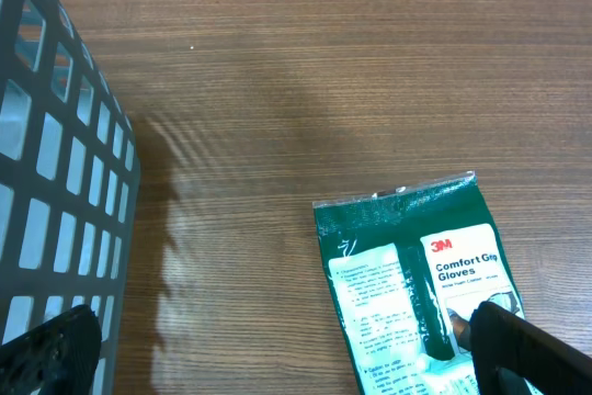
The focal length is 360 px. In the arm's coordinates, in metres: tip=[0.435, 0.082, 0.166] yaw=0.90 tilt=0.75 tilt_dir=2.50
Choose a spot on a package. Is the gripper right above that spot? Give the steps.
Package: at (414, 259)
Where the gripper would land: (289, 312)
Error right in the image ≈ 0.092 m
Error up in the image ≈ 0.039 m
Image right, in the arm's axes = (cos(yaw), sin(yaw)) = (cos(0.90), sin(0.90)) = (0.622, 0.783)
Image up, in the arm's axes = (-sin(yaw), cos(yaw)) = (-0.783, 0.622)
Move = error right × image right + error up × image up = 0.092 × (0.622, 0.783) + 0.039 × (-0.783, 0.622) = (0.027, 0.096) m
Target = tip + move = (0.435, 0.082) + (0.027, 0.096) = (0.462, 0.178) m
Length of the move = √(0.027² + 0.096²) = 0.100 m
Lined up (within 0.02 m)? 0.100 ≥ 0.02, so no
